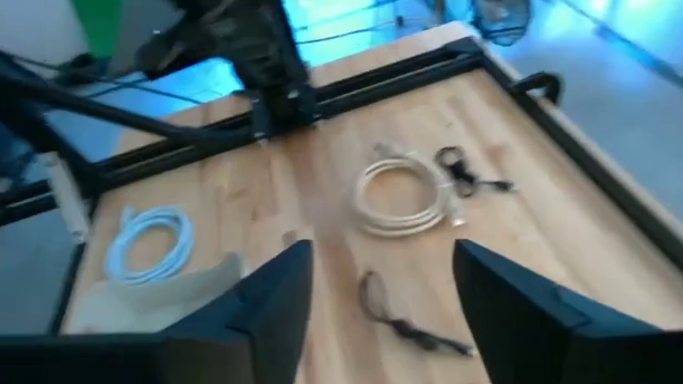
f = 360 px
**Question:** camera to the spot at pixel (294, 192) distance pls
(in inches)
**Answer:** 22.3 in

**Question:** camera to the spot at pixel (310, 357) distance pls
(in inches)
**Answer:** 15.8 in

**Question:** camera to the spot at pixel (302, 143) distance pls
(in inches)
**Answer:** 25.1 in

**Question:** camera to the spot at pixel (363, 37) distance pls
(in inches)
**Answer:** 100.4 in

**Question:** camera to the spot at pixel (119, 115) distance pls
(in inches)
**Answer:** 22.7 in

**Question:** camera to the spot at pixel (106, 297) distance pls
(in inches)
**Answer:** 17.0 in

